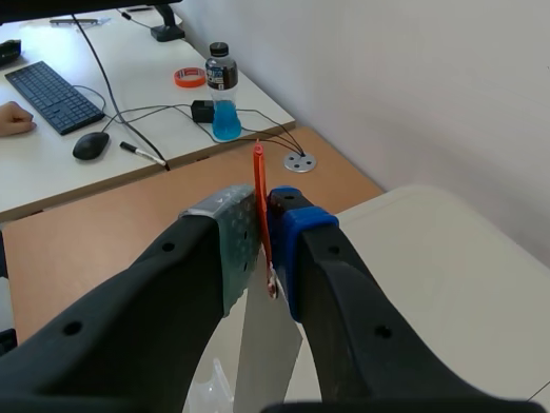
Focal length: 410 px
Straight-line distance, the thin orange handle located at x=258, y=195 to the point at x=305, y=94? Use centimetres. Answer: 92 centimetres
Along the camera's optical axis, how much farther is the point at x=475, y=39 than the thin orange handle located at x=258, y=195? Use centimetres. Answer: 43 centimetres
Which object lies further away from the lens, the point at x=101, y=319 or the desk located at x=97, y=169? Answer: the desk located at x=97, y=169
Estimate the distance between the camera and the point at x=305, y=231. Use centimetres. Answer: 10 centimetres
Give me the depth of the point at x=305, y=94. Use centimetres. Answer: 100 centimetres
Estimate how far from the lens the point at x=234, y=12 is. Use centimetres. Answer: 116 centimetres
Between the point at x=474, y=146 and the point at x=427, y=191, which is further from where the shot was taken? Answer: the point at x=474, y=146
